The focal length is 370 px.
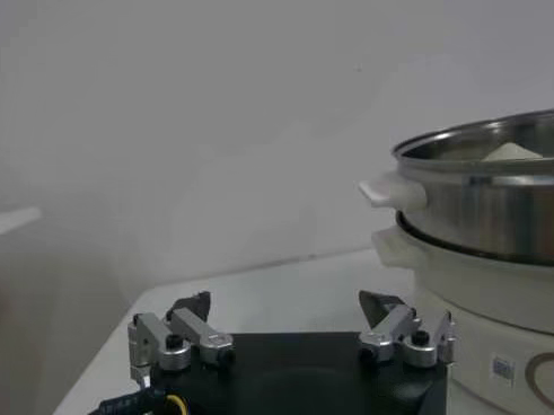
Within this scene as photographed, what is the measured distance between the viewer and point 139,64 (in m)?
0.616

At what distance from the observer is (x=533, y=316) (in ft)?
0.850

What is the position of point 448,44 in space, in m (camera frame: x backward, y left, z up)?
(-0.635, -0.287, 0.273)

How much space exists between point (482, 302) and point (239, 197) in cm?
46.2

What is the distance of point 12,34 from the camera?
0.593 metres

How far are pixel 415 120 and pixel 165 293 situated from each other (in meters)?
0.544

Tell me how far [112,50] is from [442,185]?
0.567 meters

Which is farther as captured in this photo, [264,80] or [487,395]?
[264,80]

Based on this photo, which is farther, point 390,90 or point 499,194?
point 390,90

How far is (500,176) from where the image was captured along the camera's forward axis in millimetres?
250

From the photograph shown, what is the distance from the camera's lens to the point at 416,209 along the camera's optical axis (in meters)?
0.318

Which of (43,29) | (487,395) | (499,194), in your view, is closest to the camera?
(499,194)

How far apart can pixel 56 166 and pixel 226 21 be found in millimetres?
387

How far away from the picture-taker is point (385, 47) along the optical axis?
63.1cm

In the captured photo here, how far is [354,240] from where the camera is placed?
27.87 inches

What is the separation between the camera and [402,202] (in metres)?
0.317

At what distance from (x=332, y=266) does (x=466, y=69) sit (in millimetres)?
407

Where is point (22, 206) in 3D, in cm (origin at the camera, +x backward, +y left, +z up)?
(-65.9, 46.7, 0.1)

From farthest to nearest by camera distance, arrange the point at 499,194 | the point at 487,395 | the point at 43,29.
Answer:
the point at 43,29
the point at 487,395
the point at 499,194

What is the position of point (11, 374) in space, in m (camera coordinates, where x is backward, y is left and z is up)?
(-0.746, 0.555, -0.350)

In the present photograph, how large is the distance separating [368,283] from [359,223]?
6.27 inches

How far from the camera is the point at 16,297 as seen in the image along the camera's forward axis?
704 mm
